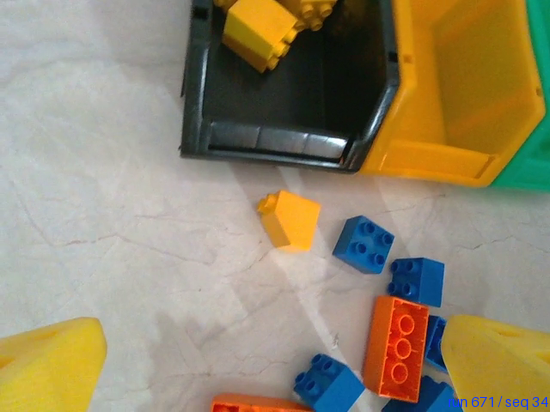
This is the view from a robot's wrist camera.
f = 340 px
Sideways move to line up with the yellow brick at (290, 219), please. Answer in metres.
0.012 m right
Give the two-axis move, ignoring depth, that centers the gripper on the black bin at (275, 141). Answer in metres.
0.003 m right; 0.017 m up
